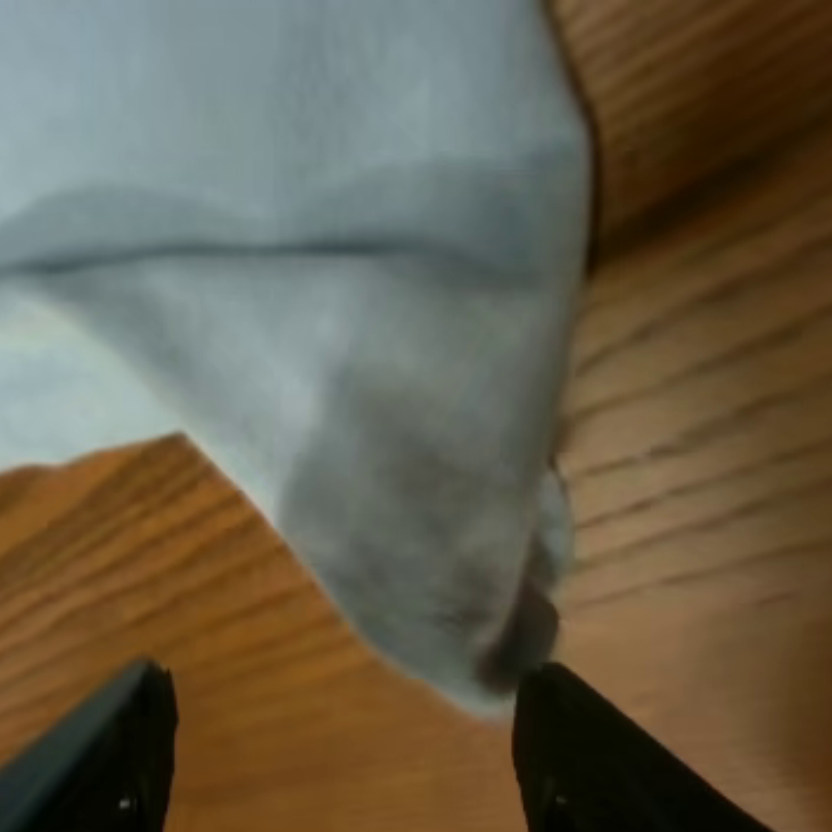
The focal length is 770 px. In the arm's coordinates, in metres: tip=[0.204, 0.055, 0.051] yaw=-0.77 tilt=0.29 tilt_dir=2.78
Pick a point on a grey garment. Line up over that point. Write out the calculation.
Grey garment: at (5, 234)
Where the gripper would land: (430, 439)
Error right in the picture ≈ -0.087 m
Error up in the picture ≈ 0.032 m
Picture right, in the arm's axes = (cos(yaw), sin(yaw)) = (cos(-0.77), sin(-0.77)) = (0.718, -0.696)
Picture up, in the arm's axes = (-sin(yaw), cos(yaw)) = (0.696, 0.718)
Move = error right × picture right + error up × picture up = -0.087 × (0.718, -0.696) + 0.032 × (0.696, 0.718) = (-0.040, 0.084) m
New position = tip + move = (0.204, 0.055) + (-0.040, 0.084) = (0.164, 0.139) m
Length of the move = √((-0.040)² + 0.084²) = 0.093 m
Already lined up (within 0.02 m)? 0.093 ≥ 0.02, so no
